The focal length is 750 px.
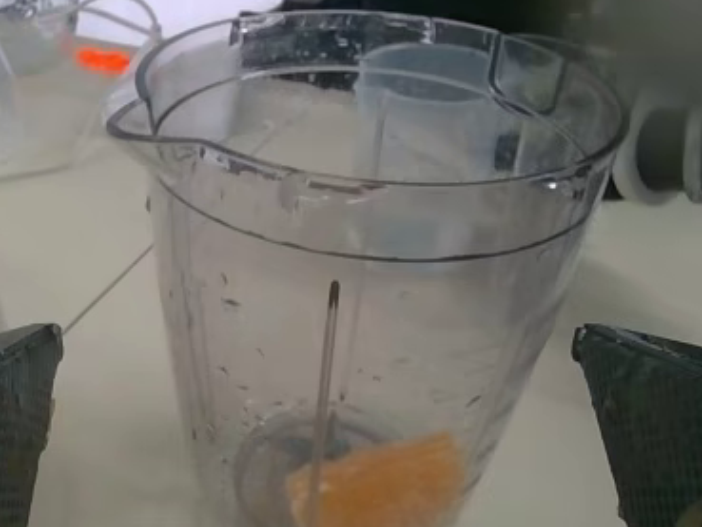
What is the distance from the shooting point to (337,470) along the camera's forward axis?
217 millimetres

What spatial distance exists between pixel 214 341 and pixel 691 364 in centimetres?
13.2

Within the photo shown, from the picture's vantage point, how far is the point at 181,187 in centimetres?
16.9

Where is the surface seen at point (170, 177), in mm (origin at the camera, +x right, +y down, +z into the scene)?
(-42, -20, 170)

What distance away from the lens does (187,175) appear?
165mm

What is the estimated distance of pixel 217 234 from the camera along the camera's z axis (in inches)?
6.69

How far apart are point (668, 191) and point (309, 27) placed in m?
0.220

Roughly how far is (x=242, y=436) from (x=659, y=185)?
0.254 metres

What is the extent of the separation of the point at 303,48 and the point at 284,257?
0.098 metres

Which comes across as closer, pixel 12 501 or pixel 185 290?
pixel 12 501

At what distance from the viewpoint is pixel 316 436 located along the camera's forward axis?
20.7 centimetres

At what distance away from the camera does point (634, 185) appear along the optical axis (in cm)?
38.4

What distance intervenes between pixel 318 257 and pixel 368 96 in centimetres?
10.3

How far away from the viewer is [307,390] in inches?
7.63

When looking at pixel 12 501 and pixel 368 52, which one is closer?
pixel 12 501

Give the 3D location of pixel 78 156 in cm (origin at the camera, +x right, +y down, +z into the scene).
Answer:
(-20.2, -7.9, 53.8)

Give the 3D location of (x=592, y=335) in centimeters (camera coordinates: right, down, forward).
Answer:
(3.0, 0.9, 9.9)

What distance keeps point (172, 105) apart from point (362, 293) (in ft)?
0.270

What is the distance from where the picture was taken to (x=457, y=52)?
9.45 inches

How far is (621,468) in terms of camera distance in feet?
0.309
